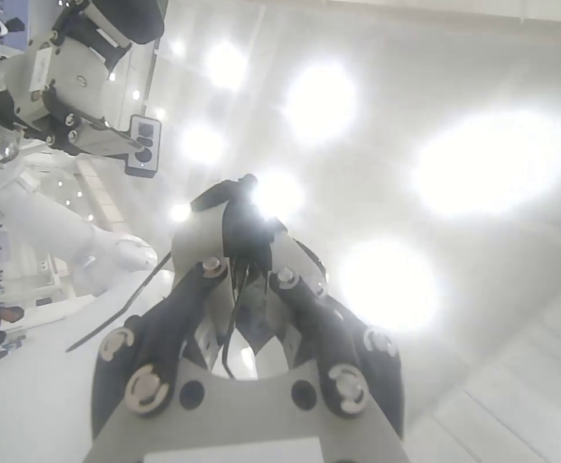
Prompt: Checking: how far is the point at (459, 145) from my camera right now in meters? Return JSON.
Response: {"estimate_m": 3.54}

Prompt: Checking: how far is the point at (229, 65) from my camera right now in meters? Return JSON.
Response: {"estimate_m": 4.76}

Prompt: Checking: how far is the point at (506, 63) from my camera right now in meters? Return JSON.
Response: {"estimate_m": 3.11}

